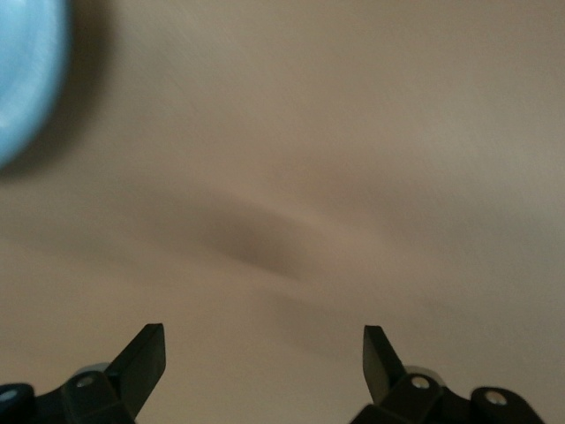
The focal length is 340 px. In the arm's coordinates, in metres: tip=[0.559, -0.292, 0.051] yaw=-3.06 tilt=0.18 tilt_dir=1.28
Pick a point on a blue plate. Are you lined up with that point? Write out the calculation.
Blue plate: at (33, 26)
Going straight down, the gripper lands at: (274, 289)
Error right in the image ≈ -0.114 m
Error up in the image ≈ 0.153 m
Image right, in the arm's axes = (cos(yaw), sin(yaw)) = (cos(-3.06), sin(-3.06)) = (-0.997, -0.082)
Image up, in the arm's axes = (-sin(yaw), cos(yaw)) = (0.082, -0.997)
Move = error right × image right + error up × image up = -0.114 × (-0.997, -0.082) + 0.153 × (0.082, -0.997) = (0.126, -0.143) m
Goal = tip + move = (0.559, -0.292) + (0.126, -0.143) = (0.685, -0.435) m
Length of the move = √(0.126² + (-0.143)²) = 0.191 m
Lined up (within 0.02 m)? 0.191 ≥ 0.02, so no
